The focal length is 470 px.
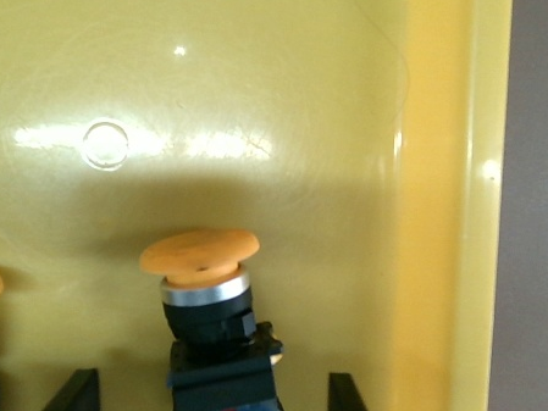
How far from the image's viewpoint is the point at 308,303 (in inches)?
7.04

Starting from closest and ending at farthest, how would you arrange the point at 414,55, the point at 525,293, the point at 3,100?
the point at 3,100 < the point at 414,55 < the point at 525,293

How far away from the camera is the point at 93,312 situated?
0.163m

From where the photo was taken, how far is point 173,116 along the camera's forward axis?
0.539 feet

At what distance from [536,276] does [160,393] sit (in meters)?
0.159

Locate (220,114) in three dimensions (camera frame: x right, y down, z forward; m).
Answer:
(-0.019, -0.032, 0.168)

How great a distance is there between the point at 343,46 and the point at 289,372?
12.3 cm

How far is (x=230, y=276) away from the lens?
0.503ft

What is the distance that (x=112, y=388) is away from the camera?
0.545ft

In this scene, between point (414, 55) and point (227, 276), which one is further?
point (414, 55)

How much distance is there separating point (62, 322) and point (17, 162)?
5.7cm

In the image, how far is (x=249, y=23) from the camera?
16.8cm

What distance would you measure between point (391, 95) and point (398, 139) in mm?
17

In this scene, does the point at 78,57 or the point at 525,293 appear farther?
the point at 525,293

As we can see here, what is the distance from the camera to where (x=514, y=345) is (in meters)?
0.199

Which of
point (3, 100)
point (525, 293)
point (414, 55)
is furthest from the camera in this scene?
point (525, 293)

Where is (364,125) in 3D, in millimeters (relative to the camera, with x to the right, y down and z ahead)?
(33, -30, 179)

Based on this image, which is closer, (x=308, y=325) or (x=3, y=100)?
(x=3, y=100)

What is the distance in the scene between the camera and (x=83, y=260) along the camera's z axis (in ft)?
0.529

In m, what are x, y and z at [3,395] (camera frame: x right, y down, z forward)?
(-0.096, 0.067, 0.159)

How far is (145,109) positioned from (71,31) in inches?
1.38

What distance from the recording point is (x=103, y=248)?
16.2cm

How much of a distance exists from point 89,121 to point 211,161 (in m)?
0.044
